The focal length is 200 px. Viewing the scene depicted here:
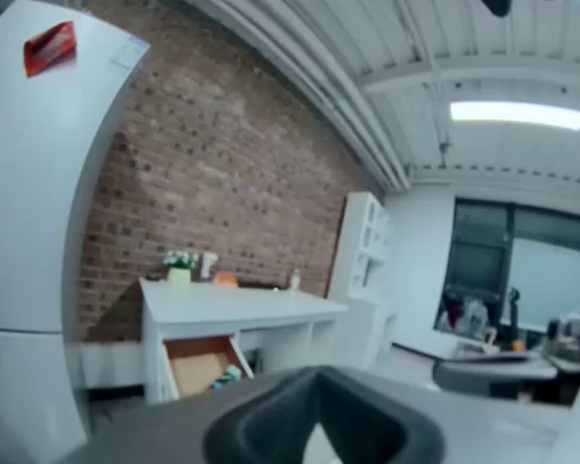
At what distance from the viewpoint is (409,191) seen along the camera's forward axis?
2863 mm

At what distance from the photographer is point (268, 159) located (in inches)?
59.63

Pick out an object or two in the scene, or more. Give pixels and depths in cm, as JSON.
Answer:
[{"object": "drawer", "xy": [197, 365], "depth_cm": 64.8}]

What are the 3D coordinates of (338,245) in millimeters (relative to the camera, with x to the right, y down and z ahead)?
(552, 152, 2237)

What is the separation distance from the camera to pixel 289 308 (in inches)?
39.10

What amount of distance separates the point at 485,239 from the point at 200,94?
3544 millimetres

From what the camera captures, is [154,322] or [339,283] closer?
[154,322]

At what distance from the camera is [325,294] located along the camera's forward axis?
6.961ft

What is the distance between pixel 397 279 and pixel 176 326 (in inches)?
112.13

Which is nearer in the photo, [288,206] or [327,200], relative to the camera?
[288,206]

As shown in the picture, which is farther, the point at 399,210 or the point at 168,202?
the point at 399,210

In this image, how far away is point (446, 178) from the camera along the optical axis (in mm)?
2484

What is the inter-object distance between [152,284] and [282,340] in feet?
2.806

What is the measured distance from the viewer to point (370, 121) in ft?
5.829

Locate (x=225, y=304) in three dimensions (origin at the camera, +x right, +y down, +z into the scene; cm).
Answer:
(-29.0, 31.1, 83.0)

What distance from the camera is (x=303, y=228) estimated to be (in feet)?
6.000

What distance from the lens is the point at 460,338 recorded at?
1.886 metres

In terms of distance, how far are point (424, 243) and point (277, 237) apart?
2229 mm
